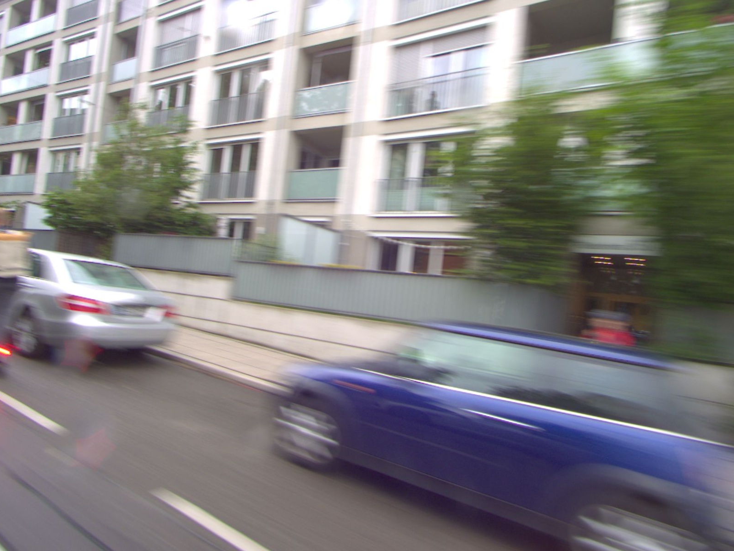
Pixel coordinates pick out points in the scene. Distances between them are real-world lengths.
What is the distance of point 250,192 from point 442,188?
1042 cm

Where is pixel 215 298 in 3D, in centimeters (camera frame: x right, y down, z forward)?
(-354, 52, 1042)

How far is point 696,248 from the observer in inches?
257

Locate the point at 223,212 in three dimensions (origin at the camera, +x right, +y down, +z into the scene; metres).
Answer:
(-5.31, -2.24, 16.59)

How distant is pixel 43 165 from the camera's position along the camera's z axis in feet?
75.8

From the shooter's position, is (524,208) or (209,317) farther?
(209,317)

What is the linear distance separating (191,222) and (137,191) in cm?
324

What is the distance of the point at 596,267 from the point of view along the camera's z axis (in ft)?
40.8

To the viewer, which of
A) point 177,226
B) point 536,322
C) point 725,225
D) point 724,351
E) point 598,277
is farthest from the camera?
point 177,226

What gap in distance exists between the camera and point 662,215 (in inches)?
273

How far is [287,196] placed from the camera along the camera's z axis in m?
15.5

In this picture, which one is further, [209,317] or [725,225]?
[209,317]

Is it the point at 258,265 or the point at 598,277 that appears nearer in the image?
the point at 258,265

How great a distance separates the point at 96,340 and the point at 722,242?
811cm

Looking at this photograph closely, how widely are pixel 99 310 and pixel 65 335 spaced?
1.60ft

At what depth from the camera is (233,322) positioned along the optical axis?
10.1 meters

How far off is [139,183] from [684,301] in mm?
12919

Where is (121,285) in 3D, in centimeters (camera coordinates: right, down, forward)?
(-392, 15, 705)

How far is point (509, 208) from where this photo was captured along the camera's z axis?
7.17 meters

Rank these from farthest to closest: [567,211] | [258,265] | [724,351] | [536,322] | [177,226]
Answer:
[177,226] → [258,265] → [567,211] → [536,322] → [724,351]

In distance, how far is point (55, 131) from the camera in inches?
909

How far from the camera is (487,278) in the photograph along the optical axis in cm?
740

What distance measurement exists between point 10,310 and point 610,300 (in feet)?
41.9
